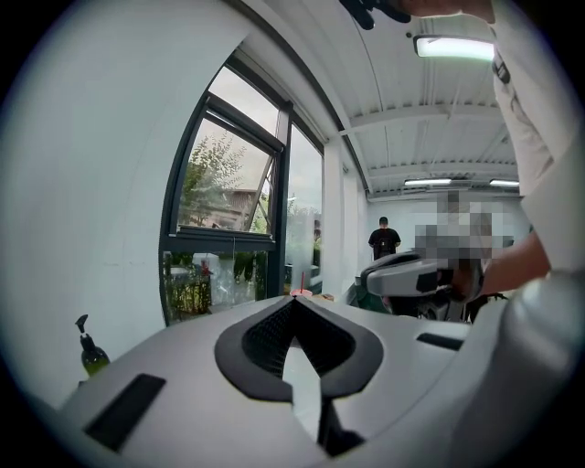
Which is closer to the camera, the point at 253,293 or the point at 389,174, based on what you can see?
the point at 253,293

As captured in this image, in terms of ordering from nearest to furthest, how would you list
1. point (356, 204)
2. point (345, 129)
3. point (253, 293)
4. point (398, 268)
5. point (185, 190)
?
point (398, 268), point (185, 190), point (253, 293), point (345, 129), point (356, 204)

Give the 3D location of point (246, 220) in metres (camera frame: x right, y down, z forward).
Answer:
(-0.324, -0.072, 0.923)

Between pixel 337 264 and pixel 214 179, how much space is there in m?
1.480

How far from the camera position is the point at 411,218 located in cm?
319.9

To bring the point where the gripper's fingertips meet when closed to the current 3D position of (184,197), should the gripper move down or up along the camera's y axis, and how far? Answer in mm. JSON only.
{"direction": "up", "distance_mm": 225}

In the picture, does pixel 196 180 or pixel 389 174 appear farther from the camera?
pixel 389 174

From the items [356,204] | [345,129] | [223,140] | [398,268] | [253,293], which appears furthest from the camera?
[356,204]

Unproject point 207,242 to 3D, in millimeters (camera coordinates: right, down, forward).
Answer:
(-435, 58, 630)

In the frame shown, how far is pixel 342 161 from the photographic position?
1723 mm

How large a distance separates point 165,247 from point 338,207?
1.626 m

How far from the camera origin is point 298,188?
155.0 cm

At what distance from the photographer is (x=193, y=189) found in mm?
632

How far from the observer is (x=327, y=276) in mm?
1614

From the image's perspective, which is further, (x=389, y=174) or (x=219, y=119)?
(x=389, y=174)

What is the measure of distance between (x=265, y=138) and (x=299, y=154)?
70.9 cm

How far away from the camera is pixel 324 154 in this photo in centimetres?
176.1

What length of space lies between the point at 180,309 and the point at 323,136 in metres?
2.313

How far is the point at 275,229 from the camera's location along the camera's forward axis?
41.29 inches

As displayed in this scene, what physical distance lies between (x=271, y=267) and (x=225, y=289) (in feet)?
1.228

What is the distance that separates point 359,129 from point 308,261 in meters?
2.016

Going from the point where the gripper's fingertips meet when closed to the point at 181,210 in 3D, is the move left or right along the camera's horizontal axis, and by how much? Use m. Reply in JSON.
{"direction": "left", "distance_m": 0.572}

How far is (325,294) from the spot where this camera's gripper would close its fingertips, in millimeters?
1508

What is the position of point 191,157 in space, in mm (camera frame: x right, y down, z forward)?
(-557, -404, 603)

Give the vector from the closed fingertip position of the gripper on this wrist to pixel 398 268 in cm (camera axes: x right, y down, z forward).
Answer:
(9.1, -1.8, -0.1)

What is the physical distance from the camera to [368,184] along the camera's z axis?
331.6 cm

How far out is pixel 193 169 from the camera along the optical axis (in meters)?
0.621
